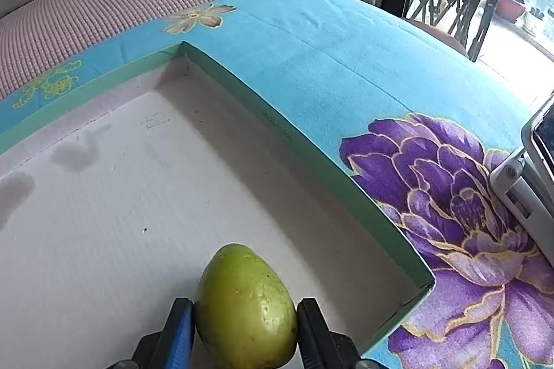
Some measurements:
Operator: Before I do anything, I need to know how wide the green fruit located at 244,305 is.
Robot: 36 millimetres
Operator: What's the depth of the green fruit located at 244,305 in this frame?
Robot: 108 millimetres
